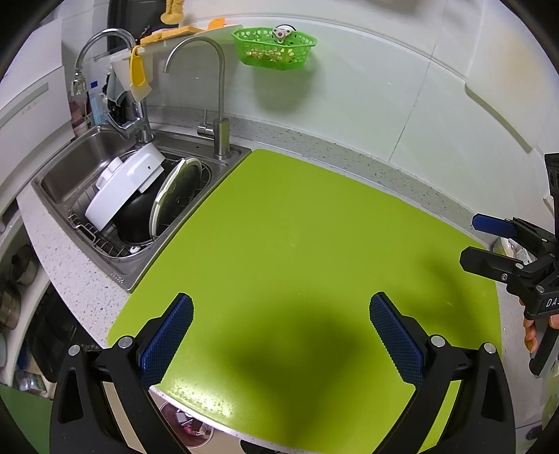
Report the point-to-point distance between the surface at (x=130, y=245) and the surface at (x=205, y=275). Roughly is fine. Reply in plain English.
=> In the real scene, the surface at (x=130, y=245) and the surface at (x=205, y=275) are separated by 24 centimeters, point to point.
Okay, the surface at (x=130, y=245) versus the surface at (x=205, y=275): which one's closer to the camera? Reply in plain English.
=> Of the two, the surface at (x=130, y=245) and the surface at (x=205, y=275), the one nearest the camera is the surface at (x=205, y=275).
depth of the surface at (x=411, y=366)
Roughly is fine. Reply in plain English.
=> The camera is separated from the surface at (x=411, y=366) by 6 centimeters.
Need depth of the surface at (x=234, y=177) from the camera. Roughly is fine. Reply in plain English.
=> The surface at (x=234, y=177) lies at roughly 41 centimeters from the camera.
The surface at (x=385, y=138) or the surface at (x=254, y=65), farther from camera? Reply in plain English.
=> From the camera's viewpoint, the farther of the surface at (x=385, y=138) and the surface at (x=254, y=65) is the surface at (x=385, y=138).
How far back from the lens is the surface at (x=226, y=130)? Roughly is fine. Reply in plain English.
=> The depth of the surface at (x=226, y=130) is 41 centimeters.
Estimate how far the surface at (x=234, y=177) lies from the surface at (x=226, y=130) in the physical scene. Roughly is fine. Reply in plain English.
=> The direct distance between the surface at (x=226, y=130) and the surface at (x=234, y=177) works out to 11 centimeters.
